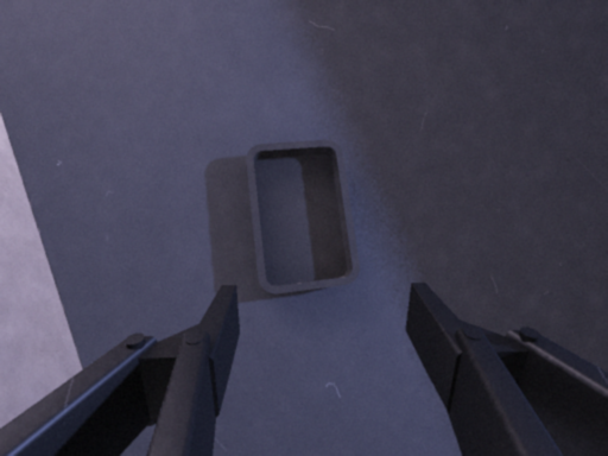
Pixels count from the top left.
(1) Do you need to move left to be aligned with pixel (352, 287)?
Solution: no
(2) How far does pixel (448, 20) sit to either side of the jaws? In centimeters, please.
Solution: I'd say 11.9 cm right.
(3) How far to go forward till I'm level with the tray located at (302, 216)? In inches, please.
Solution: 4.7 in along the approach axis.
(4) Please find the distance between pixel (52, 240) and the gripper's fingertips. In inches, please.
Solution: I estimate 7.5 in.
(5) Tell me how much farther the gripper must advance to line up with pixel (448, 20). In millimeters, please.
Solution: 214 mm in the pointing direction.
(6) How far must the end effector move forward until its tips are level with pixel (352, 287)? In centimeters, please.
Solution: Around 10.0 cm forward.
